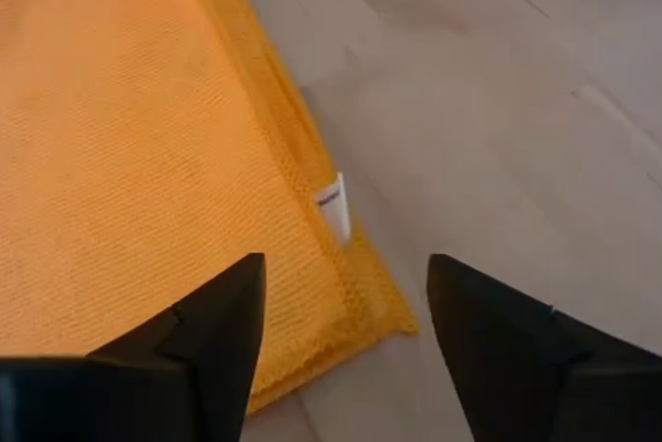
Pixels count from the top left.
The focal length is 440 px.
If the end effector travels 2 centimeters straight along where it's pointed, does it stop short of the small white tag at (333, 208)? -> yes
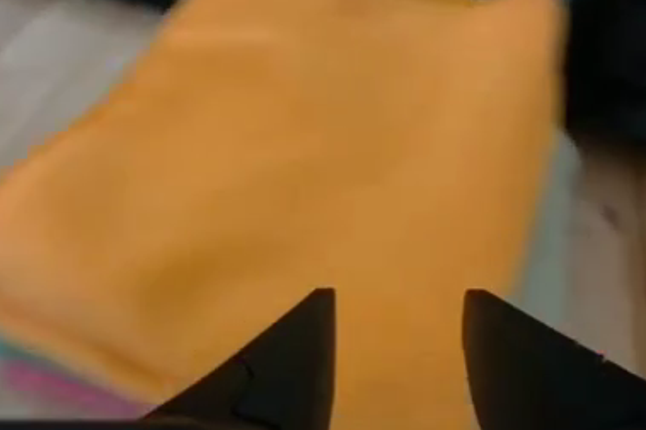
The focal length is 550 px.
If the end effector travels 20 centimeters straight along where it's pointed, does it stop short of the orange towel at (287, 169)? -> no
